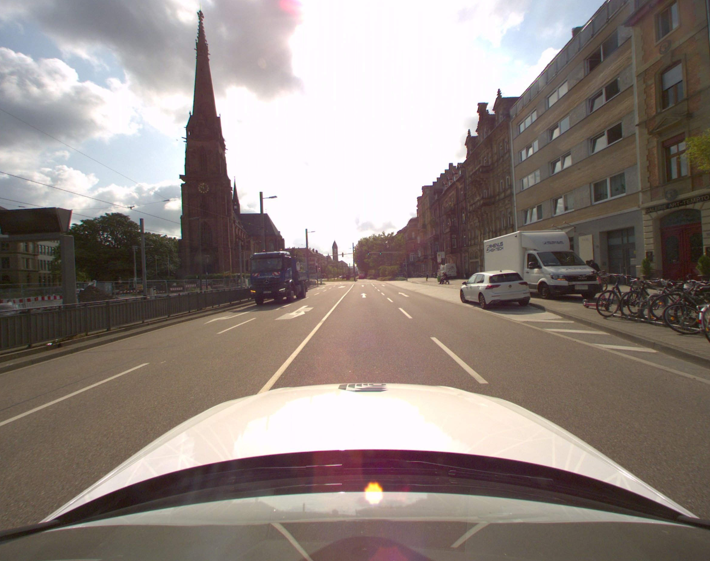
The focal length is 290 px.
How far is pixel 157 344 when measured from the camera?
25.9 ft

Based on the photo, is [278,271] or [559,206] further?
[559,206]

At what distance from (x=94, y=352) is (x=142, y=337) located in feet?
5.67

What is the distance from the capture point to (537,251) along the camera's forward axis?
13891 millimetres

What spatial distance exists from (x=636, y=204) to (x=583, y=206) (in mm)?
4388

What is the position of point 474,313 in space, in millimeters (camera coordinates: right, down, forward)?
(4325, 1175, 10492)

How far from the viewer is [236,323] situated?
1075 centimetres

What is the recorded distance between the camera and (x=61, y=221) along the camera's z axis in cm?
928

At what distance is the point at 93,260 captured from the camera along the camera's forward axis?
211ft

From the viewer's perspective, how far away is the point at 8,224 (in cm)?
7595

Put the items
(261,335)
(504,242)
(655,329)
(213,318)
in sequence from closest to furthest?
(655,329), (261,335), (213,318), (504,242)

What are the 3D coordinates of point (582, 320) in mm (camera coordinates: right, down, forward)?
(5964, 1034, 7601)

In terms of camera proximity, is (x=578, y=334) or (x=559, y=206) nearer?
(x=578, y=334)

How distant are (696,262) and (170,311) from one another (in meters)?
24.3

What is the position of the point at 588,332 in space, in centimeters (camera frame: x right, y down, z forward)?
(549, 121, 681)

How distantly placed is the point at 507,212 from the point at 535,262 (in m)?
21.4

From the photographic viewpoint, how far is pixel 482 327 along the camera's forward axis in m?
7.94

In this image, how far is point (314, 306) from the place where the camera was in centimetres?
1510

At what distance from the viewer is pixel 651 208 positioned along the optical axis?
15.8m

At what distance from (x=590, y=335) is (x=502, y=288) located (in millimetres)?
5334

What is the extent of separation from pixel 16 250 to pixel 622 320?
117337 millimetres

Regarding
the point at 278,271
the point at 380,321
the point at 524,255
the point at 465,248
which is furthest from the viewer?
the point at 465,248

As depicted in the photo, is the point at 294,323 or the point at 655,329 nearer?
the point at 655,329
